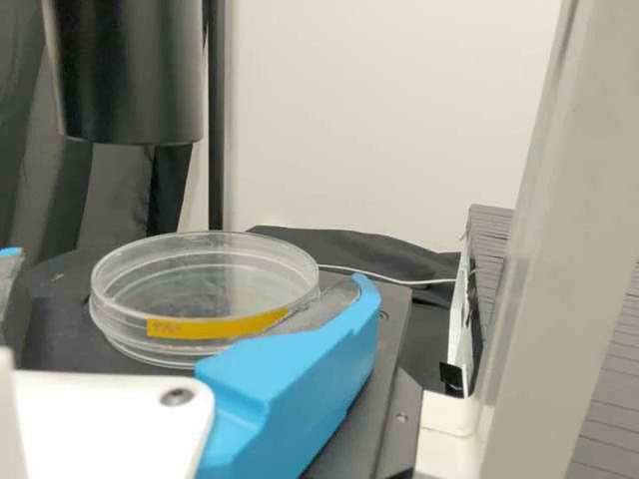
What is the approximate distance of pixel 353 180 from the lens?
2.621ft

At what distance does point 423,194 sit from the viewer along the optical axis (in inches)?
30.29

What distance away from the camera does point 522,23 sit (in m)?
0.63

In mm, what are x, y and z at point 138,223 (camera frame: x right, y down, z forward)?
(-357, -31, 891)

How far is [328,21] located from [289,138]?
200mm

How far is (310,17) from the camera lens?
0.71 metres

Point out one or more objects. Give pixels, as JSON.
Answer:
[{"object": "black microscope stage", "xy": [54, 340]}]

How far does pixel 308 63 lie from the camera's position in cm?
74.3

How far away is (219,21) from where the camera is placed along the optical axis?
2.439ft

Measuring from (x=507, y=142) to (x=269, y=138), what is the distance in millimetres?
402

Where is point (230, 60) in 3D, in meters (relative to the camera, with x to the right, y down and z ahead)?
(-0.154, -0.309, 0.782)

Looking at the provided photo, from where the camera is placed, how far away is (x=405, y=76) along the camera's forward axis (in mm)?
706

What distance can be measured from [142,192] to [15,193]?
0.671ft

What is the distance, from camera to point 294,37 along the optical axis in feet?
2.41

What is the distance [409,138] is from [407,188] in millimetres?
85
